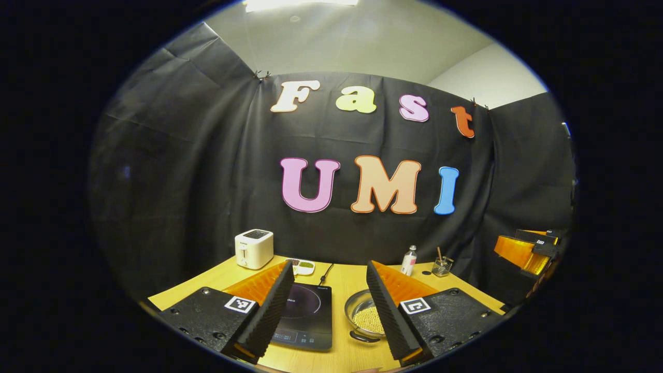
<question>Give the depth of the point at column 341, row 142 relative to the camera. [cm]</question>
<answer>83.0 centimeters.</answer>
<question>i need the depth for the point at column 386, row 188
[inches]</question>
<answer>Roughly 31.0 inches.</answer>
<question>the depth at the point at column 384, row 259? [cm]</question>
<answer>Roughly 81.3 centimeters from the viewpoint.</answer>
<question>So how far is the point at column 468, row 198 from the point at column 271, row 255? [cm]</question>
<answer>116.9 centimeters</answer>
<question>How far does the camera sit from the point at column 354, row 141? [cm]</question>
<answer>About 82.2 centimeters.</answer>
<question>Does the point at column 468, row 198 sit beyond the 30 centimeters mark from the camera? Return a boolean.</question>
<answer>True</answer>
